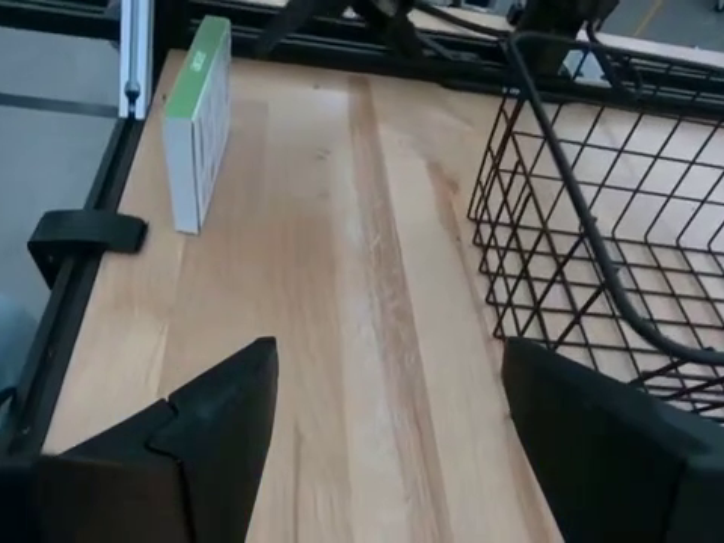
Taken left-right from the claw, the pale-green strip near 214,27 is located 9.0 centimeters to the left.
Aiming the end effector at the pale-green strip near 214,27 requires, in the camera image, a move up.
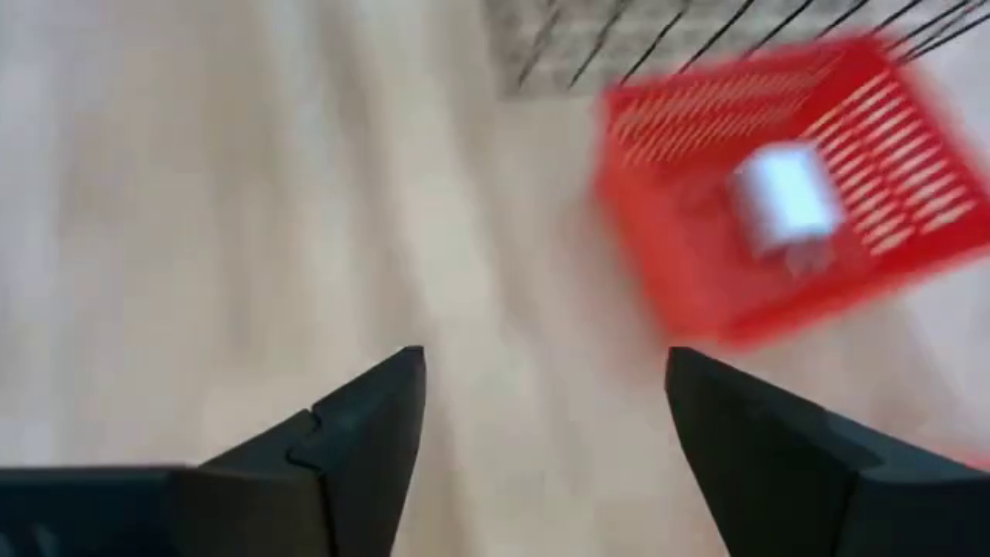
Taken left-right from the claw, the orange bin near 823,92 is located 15.3 centimeters to the right.
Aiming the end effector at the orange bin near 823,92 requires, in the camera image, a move up.
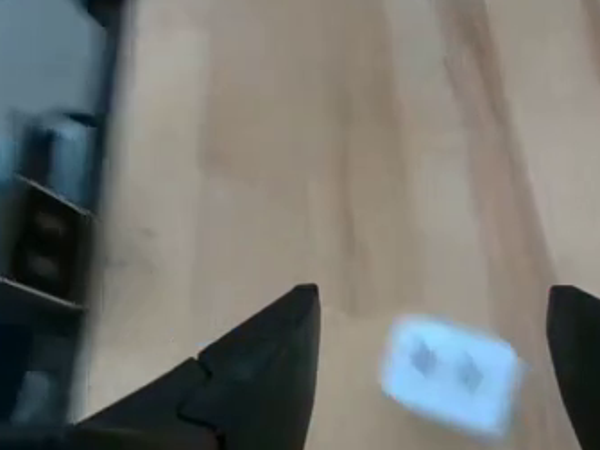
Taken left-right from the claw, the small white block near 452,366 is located 1.0 centimeters to the right.
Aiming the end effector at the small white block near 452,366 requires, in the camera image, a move down.
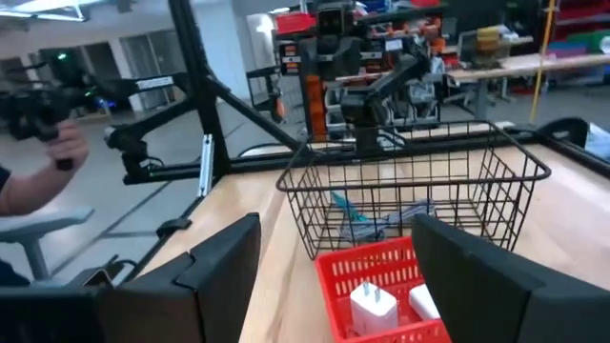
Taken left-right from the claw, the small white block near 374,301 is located 5.0 centimeters to the right.
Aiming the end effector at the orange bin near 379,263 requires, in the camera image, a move down.
